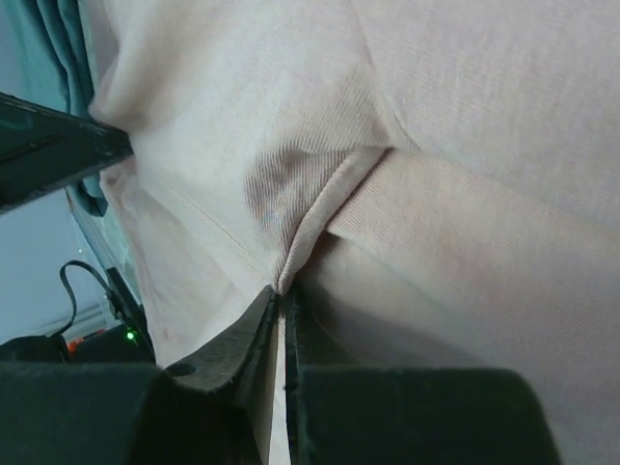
Question: Looking at the image, is the cloth at (410,155) situated on the gripper's left or right?
Answer: Right

Question: Can you tell how far the cloth at (410,155) is from the camera (mm)? Don't use digits.
Answer: Ninety-five millimetres

